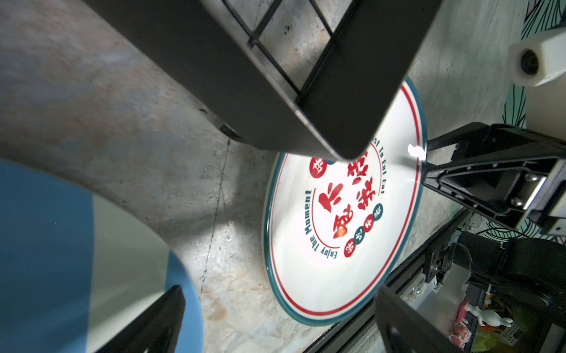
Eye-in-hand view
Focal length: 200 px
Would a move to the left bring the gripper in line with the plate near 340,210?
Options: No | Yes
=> No
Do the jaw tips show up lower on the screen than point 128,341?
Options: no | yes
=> no
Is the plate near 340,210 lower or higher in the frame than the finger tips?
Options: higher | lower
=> higher
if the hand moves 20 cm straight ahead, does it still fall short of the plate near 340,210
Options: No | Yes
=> No
